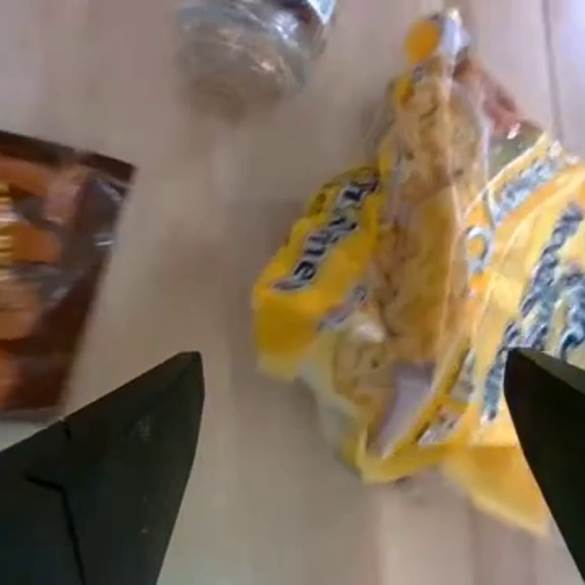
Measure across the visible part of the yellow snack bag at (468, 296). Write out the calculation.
Actual size ≈ 11.1 cm
Endpoints: (359, 475), (562, 143)
Apparent size = sqrt((562 - 359)^2 + (475 - 143)^2) = 389 px
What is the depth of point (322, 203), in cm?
15.3
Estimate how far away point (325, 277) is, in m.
0.136
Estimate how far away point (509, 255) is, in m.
0.142
